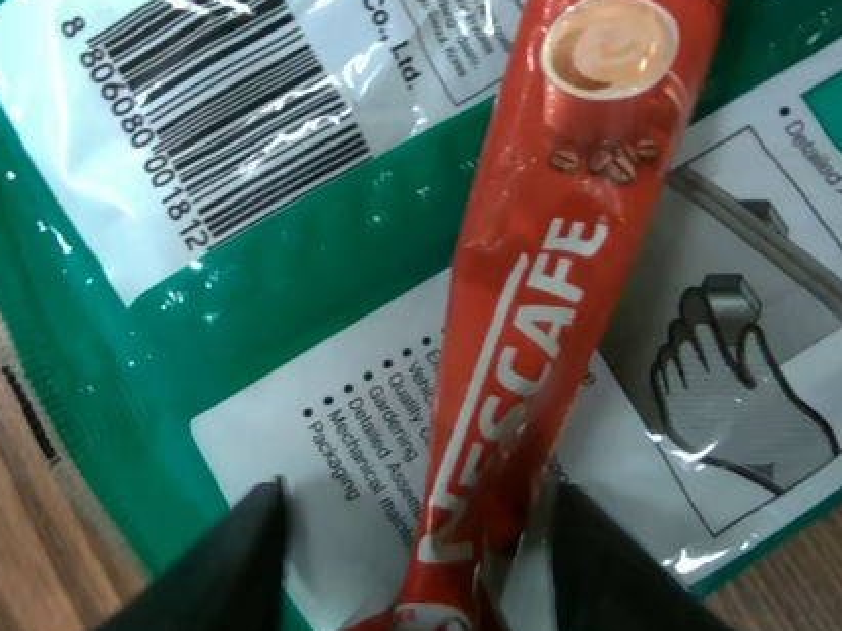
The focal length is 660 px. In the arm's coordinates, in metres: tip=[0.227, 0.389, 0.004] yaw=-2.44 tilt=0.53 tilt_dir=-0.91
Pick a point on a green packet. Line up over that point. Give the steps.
Green packet: at (192, 115)
Going straight down, the gripper lands at: (417, 515)
Offset right in the picture: about -0.034 m
Offset up in the picture: about 0.059 m
Picture right, in the arm's axes = (cos(yaw), sin(yaw)) = (cos(-2.44), sin(-2.44)) = (-0.764, -0.645)
Picture up, in the arm's axes = (-sin(yaw), cos(yaw)) = (0.645, -0.764)
Move = offset right * picture right + offset up * picture up = -0.034 * (-0.764, -0.645) + 0.059 * (0.645, -0.764) = (0.064, -0.023) m
New position = tip + move = (0.227, 0.389) + (0.064, -0.023) = (0.291, 0.366) m
Distance to move = sqrt(0.064^2 + (-0.023)^2) = 0.068 m
Already lined up (within 0.02 m)? 0.068 >= 0.02, so no
